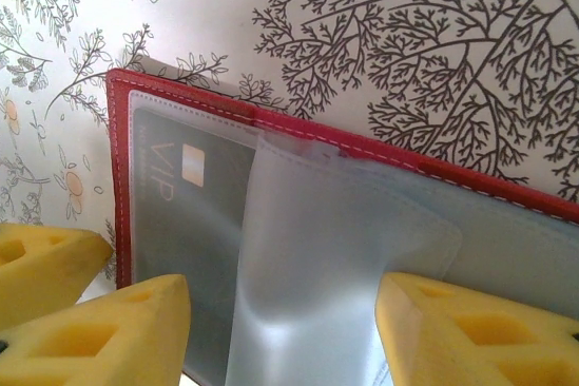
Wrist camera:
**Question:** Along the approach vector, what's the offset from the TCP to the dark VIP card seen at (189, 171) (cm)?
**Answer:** Approx. 3.3 centimetres

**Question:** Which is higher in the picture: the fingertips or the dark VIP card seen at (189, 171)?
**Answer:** The dark VIP card seen at (189, 171)

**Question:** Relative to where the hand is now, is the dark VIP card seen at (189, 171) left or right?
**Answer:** Left

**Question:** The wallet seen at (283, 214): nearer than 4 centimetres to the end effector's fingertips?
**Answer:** Yes

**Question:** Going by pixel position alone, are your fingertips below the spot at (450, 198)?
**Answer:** Yes

